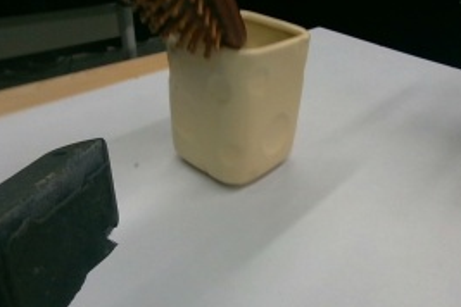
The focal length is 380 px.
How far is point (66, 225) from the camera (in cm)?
6.9
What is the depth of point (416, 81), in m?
0.527
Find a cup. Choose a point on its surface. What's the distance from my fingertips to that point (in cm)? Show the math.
Where the fingertips would meet: pixel (306, 175), depth ≈ 11.2 cm
Cup: pixel (235, 88), depth ≈ 23.9 cm
Ahead = object depth - fingertip depth = 23.9 - 11.2 = 12.7 cm
Right of the fingertips ≈ -3.4 cm
Down from the fingertips ≈ -5.3 cm
Total distance = sqrt(ahead^2 + right^2 + down^2) = sqrt(12.7^2 + (-3.4)^2 + (-5.3)^2) = 14.2 cm
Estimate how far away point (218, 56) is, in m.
0.232
